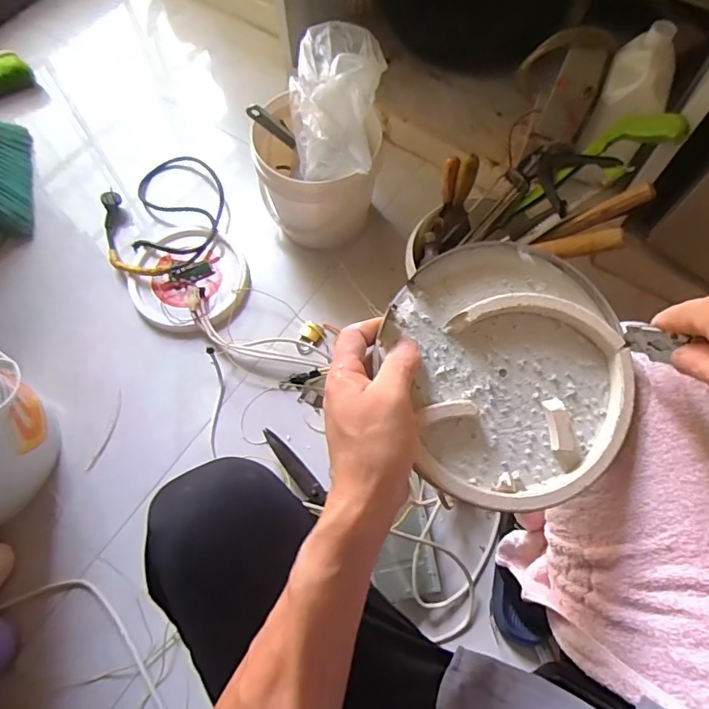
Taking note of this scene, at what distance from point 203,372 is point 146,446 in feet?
0.521

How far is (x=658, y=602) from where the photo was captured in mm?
362

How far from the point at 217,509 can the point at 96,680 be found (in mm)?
562

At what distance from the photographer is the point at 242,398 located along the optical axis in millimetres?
885

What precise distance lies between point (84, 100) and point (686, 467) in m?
1.968

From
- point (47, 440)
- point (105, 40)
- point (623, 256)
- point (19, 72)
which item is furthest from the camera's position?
point (105, 40)

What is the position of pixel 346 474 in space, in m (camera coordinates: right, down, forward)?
(-0.005, 0.076, 0.314)

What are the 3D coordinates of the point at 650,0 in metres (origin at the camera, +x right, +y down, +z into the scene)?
(0.622, -0.744, 1.043)

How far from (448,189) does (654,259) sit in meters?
0.420

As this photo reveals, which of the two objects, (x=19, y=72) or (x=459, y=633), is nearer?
(x=459, y=633)

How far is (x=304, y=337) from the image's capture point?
93.1 cm

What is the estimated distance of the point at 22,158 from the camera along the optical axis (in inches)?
42.62

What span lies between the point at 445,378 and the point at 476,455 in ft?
0.199

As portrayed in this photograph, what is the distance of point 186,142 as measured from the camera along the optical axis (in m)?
2.031

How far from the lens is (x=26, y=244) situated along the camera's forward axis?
102.9 centimetres

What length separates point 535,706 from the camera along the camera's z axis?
366 mm

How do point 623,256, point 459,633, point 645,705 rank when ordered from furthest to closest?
1. point 623,256
2. point 459,633
3. point 645,705

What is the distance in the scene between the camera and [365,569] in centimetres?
32.6

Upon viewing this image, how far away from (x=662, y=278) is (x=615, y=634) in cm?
74.8

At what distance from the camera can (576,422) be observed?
384 millimetres

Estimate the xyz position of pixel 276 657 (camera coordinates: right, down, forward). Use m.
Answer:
(-0.046, 0.179, 0.293)

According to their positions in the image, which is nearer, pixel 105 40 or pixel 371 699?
pixel 371 699

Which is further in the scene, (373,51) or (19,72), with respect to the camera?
(19,72)
